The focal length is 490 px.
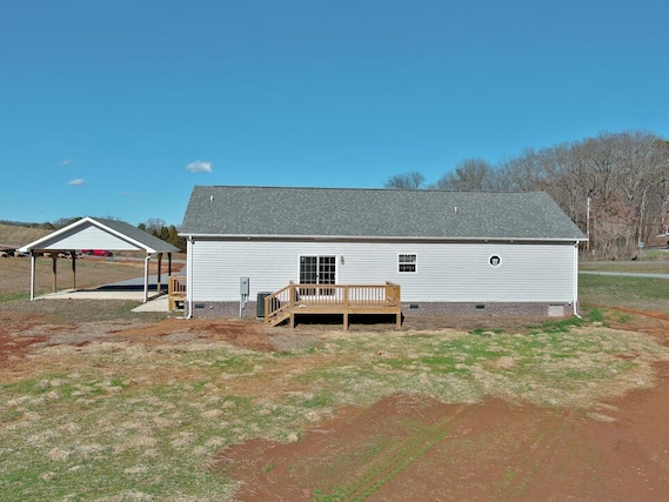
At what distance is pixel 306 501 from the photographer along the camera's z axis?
4.88 metres

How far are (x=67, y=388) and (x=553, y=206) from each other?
18.8m

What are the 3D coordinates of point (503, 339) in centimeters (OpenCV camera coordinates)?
(480, 250, 1389)

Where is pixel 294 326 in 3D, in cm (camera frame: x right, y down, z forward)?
(-131, 247, 1611)

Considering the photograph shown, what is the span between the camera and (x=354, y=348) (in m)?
12.6

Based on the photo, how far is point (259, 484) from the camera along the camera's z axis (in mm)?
5214

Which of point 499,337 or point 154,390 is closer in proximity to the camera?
point 154,390

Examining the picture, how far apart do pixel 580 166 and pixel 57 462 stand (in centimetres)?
5911

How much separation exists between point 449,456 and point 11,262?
45050 millimetres

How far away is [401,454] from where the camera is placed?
610 centimetres

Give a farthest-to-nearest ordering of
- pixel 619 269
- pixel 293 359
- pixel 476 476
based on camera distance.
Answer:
pixel 619 269
pixel 293 359
pixel 476 476

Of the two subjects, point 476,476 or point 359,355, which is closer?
point 476,476

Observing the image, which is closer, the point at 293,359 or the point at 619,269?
the point at 293,359

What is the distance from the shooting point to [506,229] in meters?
18.6

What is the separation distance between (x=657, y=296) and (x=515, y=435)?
20164 millimetres

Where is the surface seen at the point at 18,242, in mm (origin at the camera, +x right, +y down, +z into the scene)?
(-42422, -1100, 66032)

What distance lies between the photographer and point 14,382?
29.1ft

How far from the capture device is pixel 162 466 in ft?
18.2

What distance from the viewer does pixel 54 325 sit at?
1581 centimetres

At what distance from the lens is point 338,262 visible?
17750 mm

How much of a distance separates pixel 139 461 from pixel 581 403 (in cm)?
692

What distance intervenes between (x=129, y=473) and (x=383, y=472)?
279 cm

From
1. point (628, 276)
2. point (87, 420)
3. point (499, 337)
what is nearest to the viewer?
point (87, 420)
